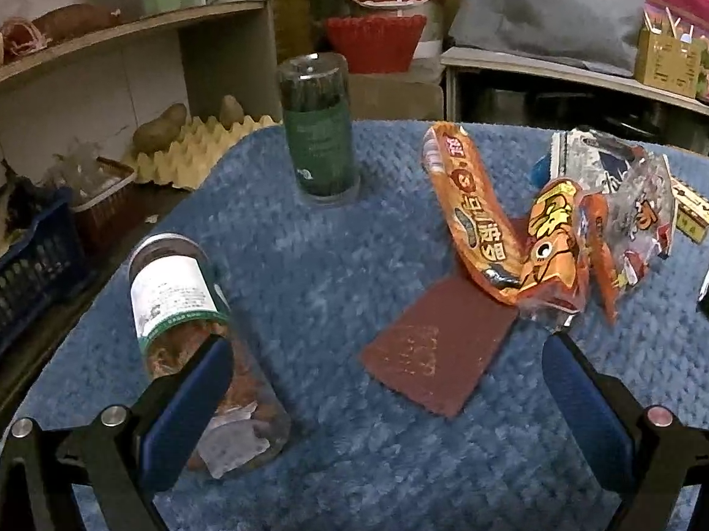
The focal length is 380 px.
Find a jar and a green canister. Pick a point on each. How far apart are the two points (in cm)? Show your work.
Jar: pixel (175, 297), depth ≈ 16.9 cm
Green canister: pixel (320, 129), depth ≈ 28.5 cm
Gap across the image ≈ 12.6 cm
Depth gap = 28.5 - 16.9 = 11.6 cm
Straight-line distance = √(gap across the image² + depth gap²) = √(12.6² + 11.6²) = 17.1 cm
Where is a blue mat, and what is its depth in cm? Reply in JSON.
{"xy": [385, 454], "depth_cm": 15.3}
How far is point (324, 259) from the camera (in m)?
0.27
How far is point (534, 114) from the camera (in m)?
0.90
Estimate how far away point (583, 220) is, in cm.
21.0
